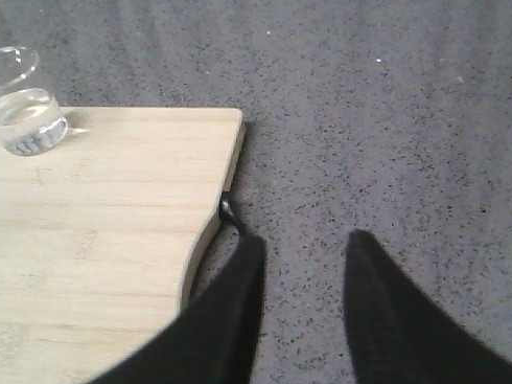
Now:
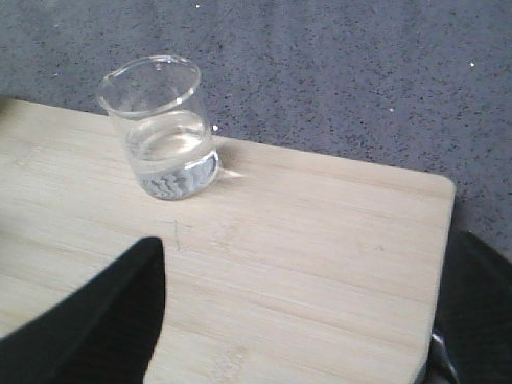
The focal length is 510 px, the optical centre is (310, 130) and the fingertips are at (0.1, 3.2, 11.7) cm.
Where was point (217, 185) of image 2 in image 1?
[68, 140]
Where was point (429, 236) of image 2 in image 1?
[222, 145]
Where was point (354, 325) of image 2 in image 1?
[170, 203]
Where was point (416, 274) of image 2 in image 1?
[212, 168]
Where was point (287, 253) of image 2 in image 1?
[123, 172]
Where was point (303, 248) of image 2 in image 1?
[135, 167]
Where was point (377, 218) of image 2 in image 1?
[188, 141]
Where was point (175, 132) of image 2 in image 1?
[27, 105]
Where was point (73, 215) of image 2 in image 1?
out of view
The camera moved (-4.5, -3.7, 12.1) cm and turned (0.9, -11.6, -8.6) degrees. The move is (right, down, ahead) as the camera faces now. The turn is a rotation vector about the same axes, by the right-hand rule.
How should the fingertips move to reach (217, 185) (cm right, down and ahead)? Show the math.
Match in image 1: (68, 140)
Lens distortion: small
Without the rotation = (68, 140) rotated by (-0.9, 11.6, 8.6) degrees = (185, 121)
Shift in y = 121 - 185 = -64 px
Pixels from centre = 121 - 130 = -9 px
Depth = (focal length * move down - pixels from centre * move ahead) / shift = (510 * (-3.7) - (-9) * 12.1) / (-64) = (-1887 - (-108.9)) / (-64) = -1778.1 / (-64) = 27.8 cm
Right of the camera = (x - centre x) * depth / focal length = (217 - 310) * 27.8 / 510 = -5.1 cm
Down from the camera = (y - centre y) * depth / focal length = (185 - 130) * 27.8 / 510 = 3.0 cm
From the fingertips = (right, down, depth) - fingertips = (-5.1, 3.0, 27.8) - (0.1, 3.2, 11.7) = (-5.2, -0.2, 16.1) cm
Between the fingers? no
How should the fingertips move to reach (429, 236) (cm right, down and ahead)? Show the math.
Match in image 1: (222, 145)
Lens distortion: small
Without the rotation = (222, 145) rotated by (-0.9, 11.6, 8.6) degrees = (324, 147)
Shift in x = 324 - 429 = -105 px
Pixels from centre = 324 - 310 = 14 px
Depth = (focal length * move right - pixels from centre * move ahead) / shift = (510 * (-4.5) - 14 * 12.1) / (-105) = (-2295 - 169.4) / (-105) = -2464.4 / (-105) = 23.5 cm
Right of the camera = (x - centre x) * depth / focal length = (429 - 310) * 23.5 / 510 = 5.5 cm
Down from the camera = (y - centre y) * depth / focal length = (236 - 130) * 23.5 / 510 = 4.9 cm
From the fingertips = (right, down, depth) - fingertips = (5.5, 4.9, 23.5) - (0.1, 3.2, 11.7) = (5.4, 1.7, 11.8) cm
Between the fingers? no
